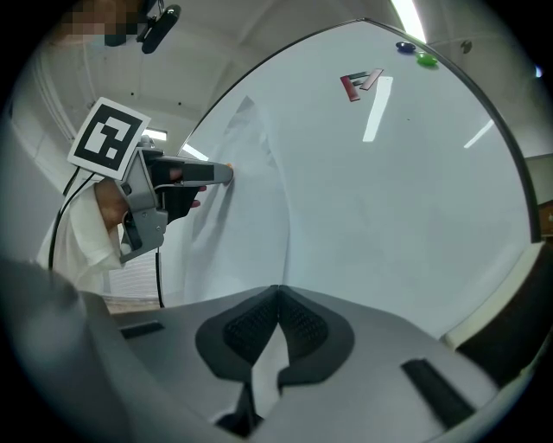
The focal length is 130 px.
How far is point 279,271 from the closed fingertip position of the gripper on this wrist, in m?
0.021

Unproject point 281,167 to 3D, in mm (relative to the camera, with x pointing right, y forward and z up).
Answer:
(3, 141, 60)

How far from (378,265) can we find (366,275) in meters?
0.011

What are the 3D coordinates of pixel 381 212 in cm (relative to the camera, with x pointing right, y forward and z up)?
(7.6, 8.2, 0.6)

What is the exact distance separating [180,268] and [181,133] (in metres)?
3.247

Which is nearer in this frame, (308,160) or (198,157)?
(308,160)

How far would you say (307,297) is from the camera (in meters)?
0.083

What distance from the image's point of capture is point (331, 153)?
0.359 ft

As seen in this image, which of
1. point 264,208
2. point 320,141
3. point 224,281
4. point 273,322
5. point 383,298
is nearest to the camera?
point 383,298

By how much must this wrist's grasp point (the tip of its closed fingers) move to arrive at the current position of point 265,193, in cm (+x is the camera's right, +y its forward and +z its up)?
(-0.8, 4.3, 8.5)

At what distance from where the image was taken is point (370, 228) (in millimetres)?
86

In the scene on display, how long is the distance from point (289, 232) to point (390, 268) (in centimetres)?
8.9

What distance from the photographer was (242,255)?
15.9cm

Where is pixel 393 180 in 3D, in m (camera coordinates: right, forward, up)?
(0.087, 0.078, 0.030)

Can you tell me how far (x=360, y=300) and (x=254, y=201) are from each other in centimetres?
14.8

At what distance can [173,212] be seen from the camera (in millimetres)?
164

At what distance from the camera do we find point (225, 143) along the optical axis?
0.231 metres

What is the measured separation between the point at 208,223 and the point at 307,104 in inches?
9.52

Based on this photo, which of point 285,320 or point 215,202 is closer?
point 285,320

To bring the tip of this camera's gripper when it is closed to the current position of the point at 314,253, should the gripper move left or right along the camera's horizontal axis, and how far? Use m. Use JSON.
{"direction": "right", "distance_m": 0.038}

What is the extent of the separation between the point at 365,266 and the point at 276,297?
0.242ft

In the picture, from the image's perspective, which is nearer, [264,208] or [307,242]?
[307,242]

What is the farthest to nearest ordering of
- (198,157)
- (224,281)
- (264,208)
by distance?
(198,157) > (224,281) > (264,208)

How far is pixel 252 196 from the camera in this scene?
16.1 centimetres

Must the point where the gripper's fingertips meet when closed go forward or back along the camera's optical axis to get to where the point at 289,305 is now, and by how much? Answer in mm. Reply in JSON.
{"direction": "back", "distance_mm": 19}

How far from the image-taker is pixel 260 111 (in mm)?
185

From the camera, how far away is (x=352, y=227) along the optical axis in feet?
0.305
